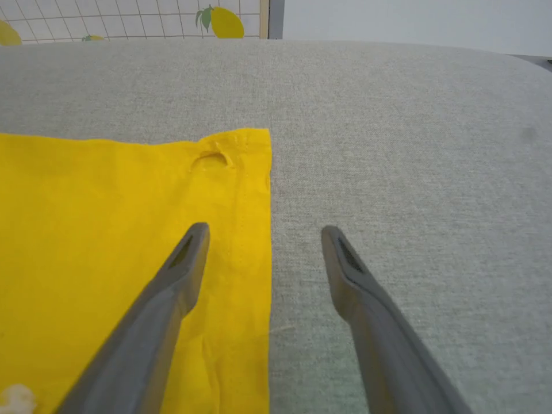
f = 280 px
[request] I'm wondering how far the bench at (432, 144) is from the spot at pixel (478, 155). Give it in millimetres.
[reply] Best guess: 27mm.
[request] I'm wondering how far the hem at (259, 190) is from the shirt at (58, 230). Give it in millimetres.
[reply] Best guess: 91mm.
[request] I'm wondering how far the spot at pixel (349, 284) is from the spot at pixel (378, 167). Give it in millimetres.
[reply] Best guess: 96mm.
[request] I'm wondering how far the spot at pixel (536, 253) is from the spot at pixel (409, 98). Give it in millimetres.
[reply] Best guess: 127mm.
